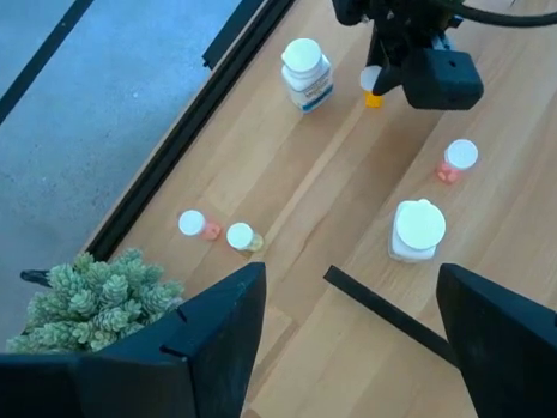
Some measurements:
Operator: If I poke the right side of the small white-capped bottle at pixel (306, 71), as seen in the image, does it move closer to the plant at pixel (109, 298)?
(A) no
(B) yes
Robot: (B)
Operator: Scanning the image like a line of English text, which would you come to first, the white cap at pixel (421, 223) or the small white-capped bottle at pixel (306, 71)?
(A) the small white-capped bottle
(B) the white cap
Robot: (A)
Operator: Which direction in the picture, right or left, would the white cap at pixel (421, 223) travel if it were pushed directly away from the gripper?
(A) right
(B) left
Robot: (A)
